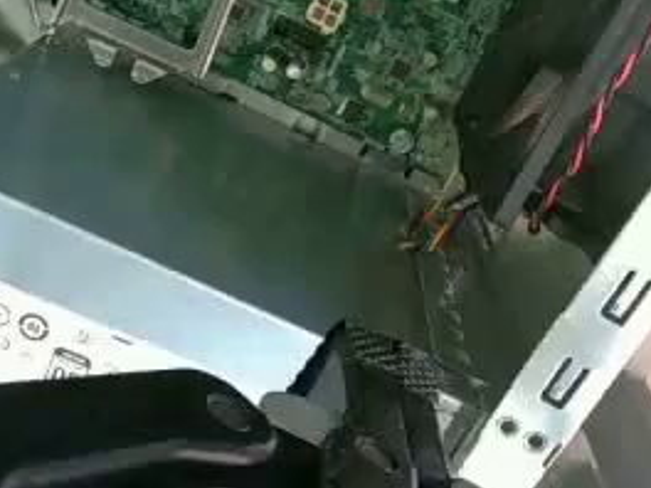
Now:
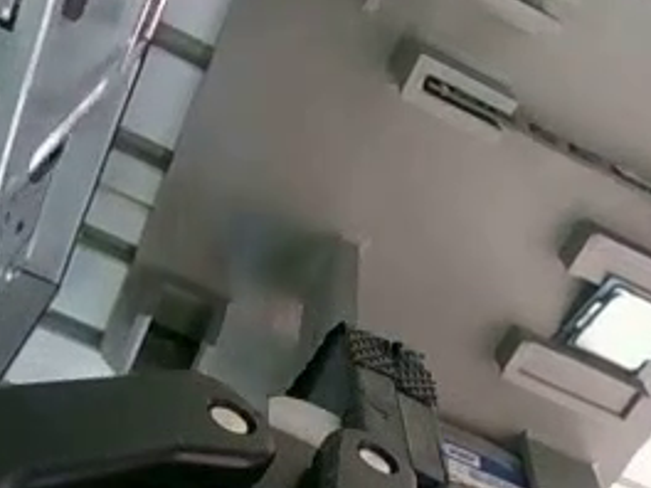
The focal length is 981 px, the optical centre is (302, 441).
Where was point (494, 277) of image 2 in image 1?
out of view
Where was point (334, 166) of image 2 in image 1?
hidden
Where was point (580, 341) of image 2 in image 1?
out of view
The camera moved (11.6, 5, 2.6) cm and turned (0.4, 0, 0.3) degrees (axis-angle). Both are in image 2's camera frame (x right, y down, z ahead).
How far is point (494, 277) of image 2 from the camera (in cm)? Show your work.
Match in image 1: out of view, so can't triangulate
Depth by eye ≈ 36.5 cm
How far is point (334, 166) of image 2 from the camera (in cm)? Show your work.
Match in image 1: hidden, so can't triangulate
Depth by eye ≈ 34.6 cm
